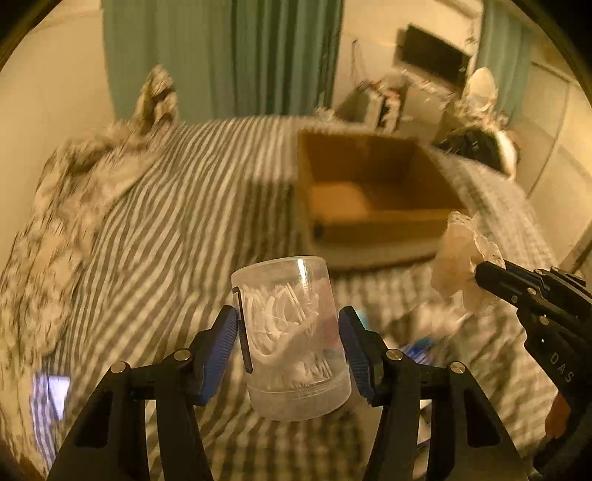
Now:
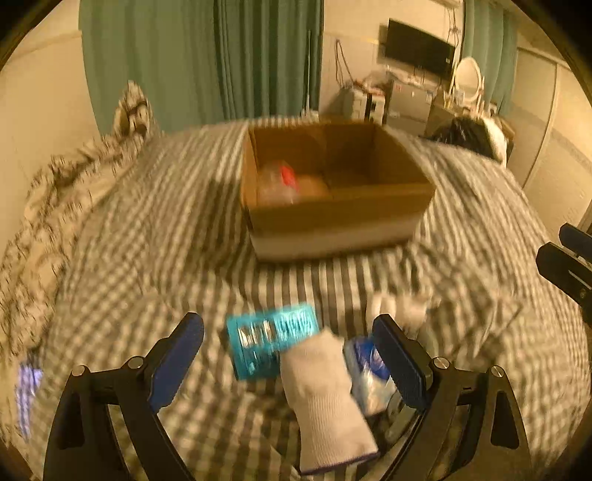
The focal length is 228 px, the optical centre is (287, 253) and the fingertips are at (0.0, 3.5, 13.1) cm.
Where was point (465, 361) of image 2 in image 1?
[486, 365]
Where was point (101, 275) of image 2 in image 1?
[131, 276]
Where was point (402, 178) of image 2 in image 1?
[437, 197]
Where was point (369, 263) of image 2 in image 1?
[410, 276]
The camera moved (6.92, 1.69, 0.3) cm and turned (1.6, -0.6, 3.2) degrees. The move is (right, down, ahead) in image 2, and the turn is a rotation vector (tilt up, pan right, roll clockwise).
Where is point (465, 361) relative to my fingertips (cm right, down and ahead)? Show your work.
Match in image 1: (486, 365)
Lens distortion: too large to triangulate
Depth by eye ≈ 15.0 cm
Right of the camera ≈ 17.1 cm
Down from the camera ≈ 10.4 cm
From the fingertips = (right, down, depth) - fingertips = (17.1, 10.4, 15.0) - (0.0, 3.5, 13.1) = (17.1, 6.9, 1.9) cm
If I closed now, would that point be between the fingertips? no
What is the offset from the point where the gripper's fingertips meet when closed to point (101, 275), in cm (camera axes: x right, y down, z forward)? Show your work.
Match in image 1: (131, 276)
Lens distortion: too large to triangulate
Depth by eye ≈ 23.1 cm
Right of the camera ≈ -24.9 cm
Down from the camera ≈ 3.0 cm
From the fingertips = (right, down, depth) - fingertips = (-24.9, 3.0, 23.1) - (0.0, 3.5, 13.1) = (-24.9, -0.5, 10.0) cm
If I closed now, would that point be between the fingertips? no
